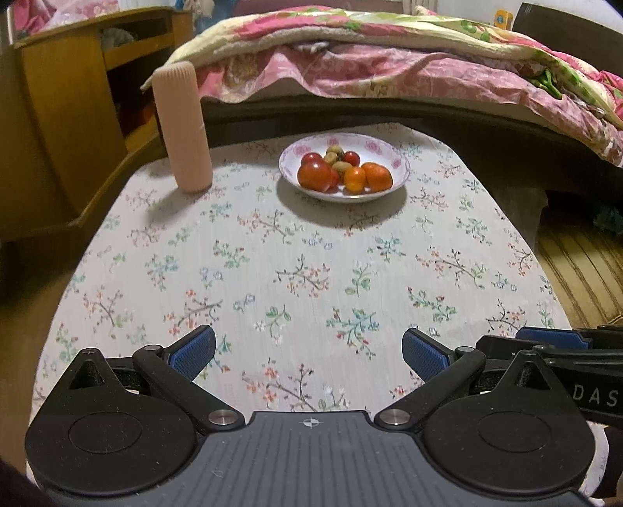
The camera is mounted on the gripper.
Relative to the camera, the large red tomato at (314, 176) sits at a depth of 32.6 centimeters.
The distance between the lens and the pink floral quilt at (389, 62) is 39.7 centimeters.
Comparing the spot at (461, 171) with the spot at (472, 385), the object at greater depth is the spot at (461, 171).
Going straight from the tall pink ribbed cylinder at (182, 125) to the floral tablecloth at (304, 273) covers 24.0 centimeters.
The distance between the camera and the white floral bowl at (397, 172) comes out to 37.8 centimeters.
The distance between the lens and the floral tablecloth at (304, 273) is 29.1 centimeters.
